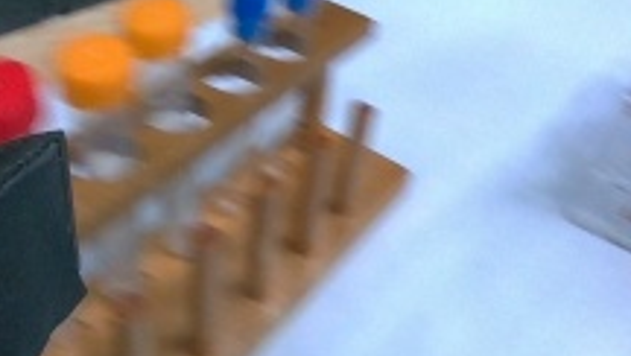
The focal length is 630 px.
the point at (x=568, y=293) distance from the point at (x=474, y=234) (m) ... 0.048
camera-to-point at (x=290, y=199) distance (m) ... 0.286
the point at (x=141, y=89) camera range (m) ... 0.192
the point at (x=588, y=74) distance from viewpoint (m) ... 0.422
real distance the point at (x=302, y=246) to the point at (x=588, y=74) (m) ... 0.268
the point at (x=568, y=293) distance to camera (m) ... 0.283
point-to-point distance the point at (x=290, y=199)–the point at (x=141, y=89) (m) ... 0.109
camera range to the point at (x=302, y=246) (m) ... 0.261
